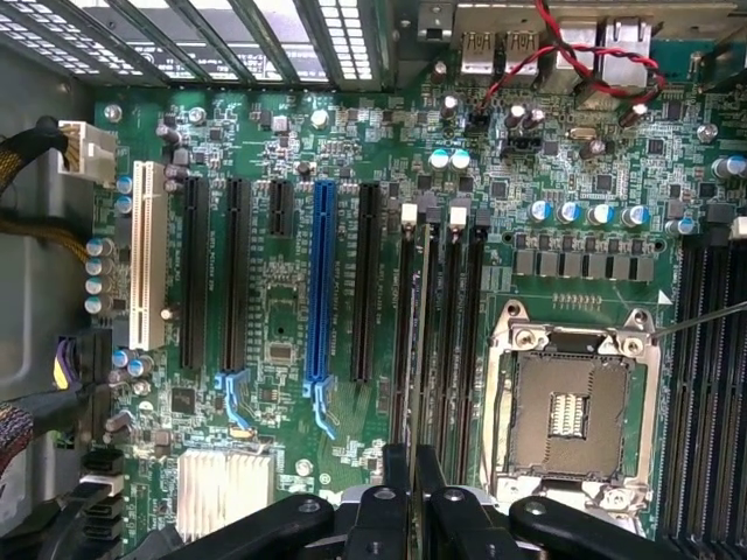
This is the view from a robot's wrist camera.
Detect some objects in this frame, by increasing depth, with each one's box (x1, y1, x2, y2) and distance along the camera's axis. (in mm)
black memory slot: [685, 247, 729, 536]; 201 mm
black memory slot: [659, 239, 706, 538]; 202 mm
white power connector: [57, 120, 118, 188]; 203 mm
black memory slot: [707, 249, 747, 541]; 205 mm
white expansion slot: [130, 161, 168, 350]; 205 mm
black memory slot: [351, 182, 382, 383]; 205 mm
black expansion slot: [658, 238, 747, 559]; 206 mm
green motherboard: [95, 42, 746, 548]; 206 mm
blue expansion slot: [303, 180, 337, 439]; 208 mm
black expansion slot: [268, 180, 294, 237]; 208 mm
black memory slot: [221, 178, 251, 372]; 209 mm
black memory slot: [180, 177, 210, 369]; 209 mm
black memory slot: [454, 228, 488, 484]; 209 mm
black memory slot: [434, 231, 462, 469]; 210 mm
black memory slot: [418, 224, 440, 443]; 211 mm
black memory slot: [390, 229, 414, 443]; 213 mm

